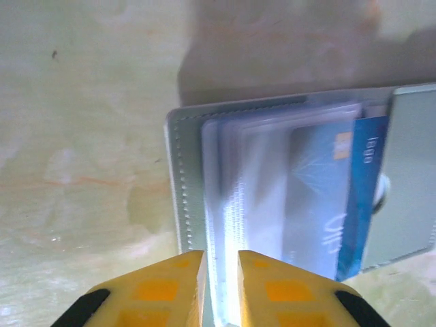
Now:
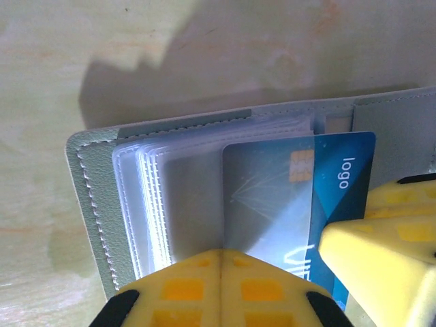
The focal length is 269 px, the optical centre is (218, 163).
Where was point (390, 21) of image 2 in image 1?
[422, 23]
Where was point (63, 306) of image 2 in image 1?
[132, 258]
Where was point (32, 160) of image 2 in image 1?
[126, 121]
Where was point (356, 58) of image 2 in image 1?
[392, 54]
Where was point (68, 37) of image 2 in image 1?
[169, 19]
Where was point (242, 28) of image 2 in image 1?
[302, 21]
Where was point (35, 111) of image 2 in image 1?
[135, 79]
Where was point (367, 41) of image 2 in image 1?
[402, 39]
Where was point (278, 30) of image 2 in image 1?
[331, 26]
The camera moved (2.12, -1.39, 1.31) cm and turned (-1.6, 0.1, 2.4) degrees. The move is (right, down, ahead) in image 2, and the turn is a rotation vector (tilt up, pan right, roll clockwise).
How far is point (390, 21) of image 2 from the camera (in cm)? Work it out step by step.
In image 1: (422, 23)
Lens distortion: small
Without the rotation = (422, 23) rotated by (1.6, -0.1, -2.4) degrees = (418, 5)
Parallax in x = 418 - 390 = 28 px
Pixels from centre = 418 - 218 = 200 px
Depth = (focal length × move right - pixels from centre × move ahead) / parallax = (269 × 2.12 - 200 × 1.31) / 28 = (570.28 - 262) / 28 = 308.28 / 28 = 11.0 cm
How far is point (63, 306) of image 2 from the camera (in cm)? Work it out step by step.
In image 1: (132, 258)
Lens distortion: small
Without the rotation = (132, 258) rotated by (1.6, -0.1, -2.4) degrees = (136, 253)
Parallax in x = 136 - 63 = 73 px
Pixels from centre = 136 - 218 = -82 px
Depth = (focal length × move right - pixels from centre × move ahead) / parallax = (269 × 2.12 - (-82) × 1.31) / 73 = (570.28 - (-107.42)) / 73 = 677.7 / 73 = 9.3 cm
